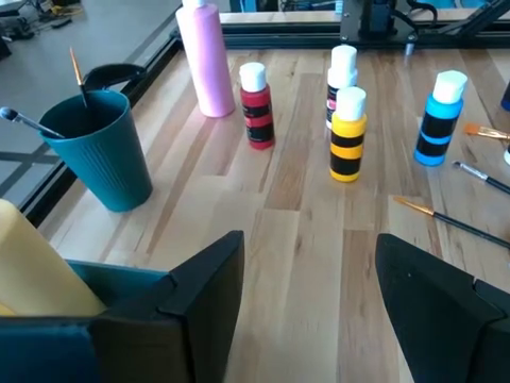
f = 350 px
Suppose the paintbrush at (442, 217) is pushed on its left side, camera view. Does it slide toward the teal cup? no
To help someone find the paintbrush, should I tell them to look right of the teal cup in the image? yes
If someone wants the gripper to touch the yellow bottle at (350, 118), which way, right or left, should they move it in the camera's view? right
Would shifting the gripper slightly rightward, as seen by the camera, bring it nearer to the tall pink squeeze bottle at (199, 21)? no
Suppose this picture is shown in an ordinary, unmirrored preview. Does the yellow bottle at (350, 118) appear on the right or left side of the tall pink squeeze bottle at (199, 21)? right
